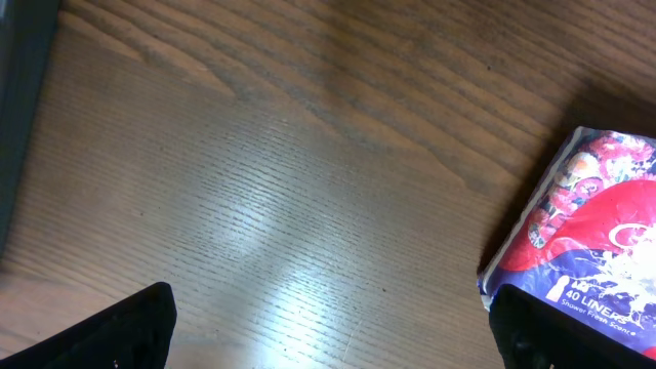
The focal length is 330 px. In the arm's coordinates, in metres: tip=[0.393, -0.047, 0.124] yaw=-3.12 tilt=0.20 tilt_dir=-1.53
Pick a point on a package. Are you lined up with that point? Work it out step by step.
Package: pixel (575, 256)
Where the gripper would land: (328, 186)
Error right in the picture ≈ 0.131 m
Error up in the picture ≈ -0.022 m
Picture right, in the arm's axes = (cos(yaw), sin(yaw)) = (cos(-3.12), sin(-3.12)) = (-1.000, -0.022)
Picture up, in the arm's axes = (-sin(yaw), cos(yaw)) = (0.022, -1.000)
Move = error right × picture right + error up × picture up = 0.131 × (-1.000, -0.022) + (-0.022) × (0.022, -1.000) = (-0.131, 0.019) m
Target = tip + move = (0.393, -0.047) + (-0.131, 0.019) = (0.262, -0.028) m
Distance to move = √((-0.131)² + 0.019²) = 0.132 m
Lined up (within 0.02 m)? 0.132 ≥ 0.02, so no
